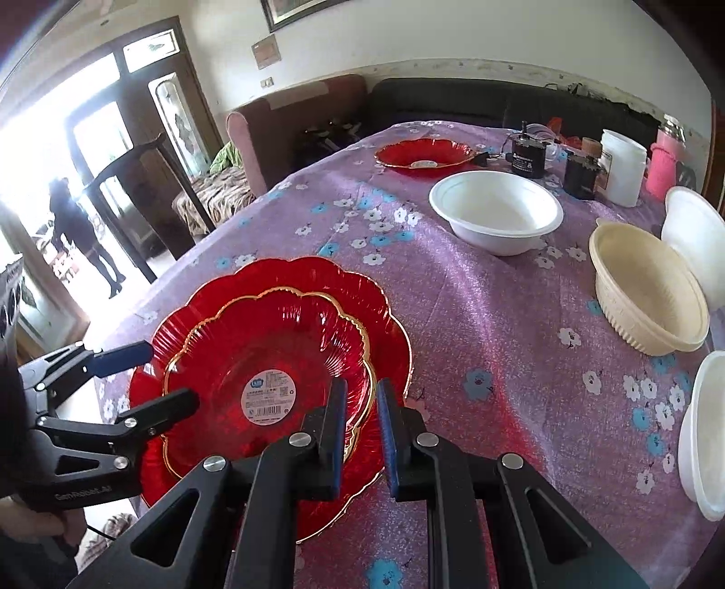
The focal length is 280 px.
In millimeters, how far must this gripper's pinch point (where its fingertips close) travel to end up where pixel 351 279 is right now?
81

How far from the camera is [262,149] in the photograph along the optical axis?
44.59 inches

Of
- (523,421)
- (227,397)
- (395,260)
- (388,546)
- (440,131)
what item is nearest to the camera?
(388,546)

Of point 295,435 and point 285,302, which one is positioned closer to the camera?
point 295,435

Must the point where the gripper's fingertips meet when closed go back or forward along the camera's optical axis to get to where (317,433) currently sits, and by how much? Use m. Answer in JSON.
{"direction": "back", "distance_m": 0.045}

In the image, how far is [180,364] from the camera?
0.604 feet

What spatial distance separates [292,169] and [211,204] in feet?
2.502

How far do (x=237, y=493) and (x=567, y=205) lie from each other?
42.6 centimetres

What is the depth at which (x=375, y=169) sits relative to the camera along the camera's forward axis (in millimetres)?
409

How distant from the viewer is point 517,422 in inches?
5.27

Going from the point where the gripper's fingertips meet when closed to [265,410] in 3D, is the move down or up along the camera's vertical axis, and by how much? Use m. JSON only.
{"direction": "down", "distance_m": 0.031}

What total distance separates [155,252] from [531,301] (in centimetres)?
311.1

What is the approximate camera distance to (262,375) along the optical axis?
0.195 meters

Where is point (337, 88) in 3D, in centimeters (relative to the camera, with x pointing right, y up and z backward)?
(-12.0, 134.6, -126.0)

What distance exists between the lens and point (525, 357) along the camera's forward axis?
0.162 metres

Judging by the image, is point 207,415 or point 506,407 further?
point 207,415

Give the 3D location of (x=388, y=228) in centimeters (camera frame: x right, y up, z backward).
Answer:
(3.4, 9.3, -29.6)

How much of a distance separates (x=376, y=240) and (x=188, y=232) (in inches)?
35.08

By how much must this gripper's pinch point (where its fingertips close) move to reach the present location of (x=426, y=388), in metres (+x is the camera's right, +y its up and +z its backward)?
(0.043, -0.012, -0.041)

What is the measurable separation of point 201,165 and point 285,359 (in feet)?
10.990

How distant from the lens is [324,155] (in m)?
1.257

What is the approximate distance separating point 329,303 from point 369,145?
466 mm

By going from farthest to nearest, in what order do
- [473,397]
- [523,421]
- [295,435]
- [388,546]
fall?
[473,397] > [523,421] > [388,546] > [295,435]

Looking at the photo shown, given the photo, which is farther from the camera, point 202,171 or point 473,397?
point 202,171

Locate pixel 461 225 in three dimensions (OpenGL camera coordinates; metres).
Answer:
(0.085, 0.071, -0.207)

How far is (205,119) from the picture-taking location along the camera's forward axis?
223.5cm

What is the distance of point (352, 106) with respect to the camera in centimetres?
138.5
